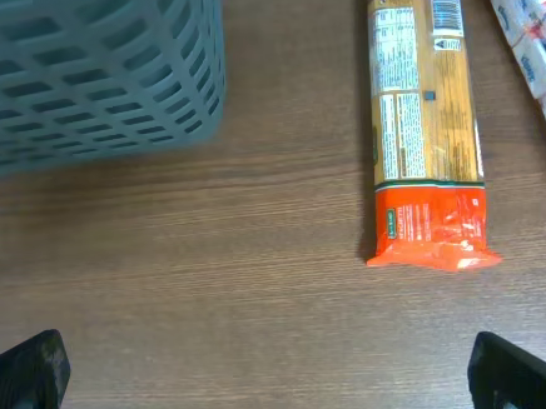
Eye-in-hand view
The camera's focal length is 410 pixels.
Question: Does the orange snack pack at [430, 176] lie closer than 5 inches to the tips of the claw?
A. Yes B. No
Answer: B

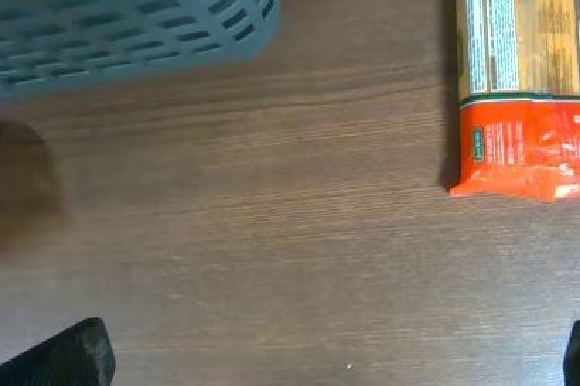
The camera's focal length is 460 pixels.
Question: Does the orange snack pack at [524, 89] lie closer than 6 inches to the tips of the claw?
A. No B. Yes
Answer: A

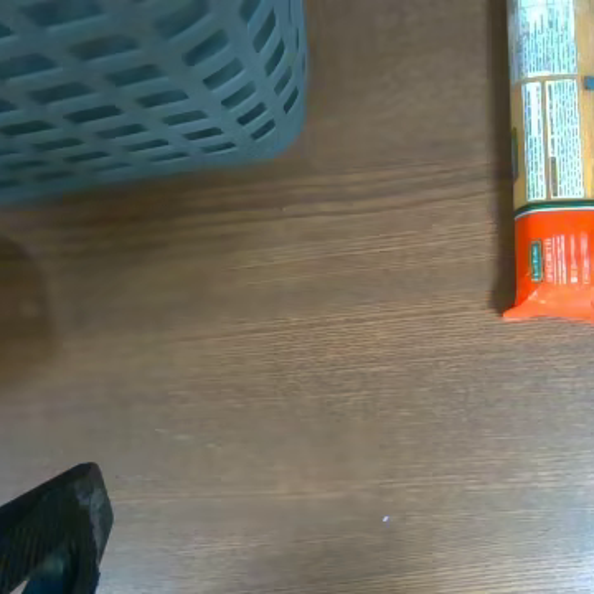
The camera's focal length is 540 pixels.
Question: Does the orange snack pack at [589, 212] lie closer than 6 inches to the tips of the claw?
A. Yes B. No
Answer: B

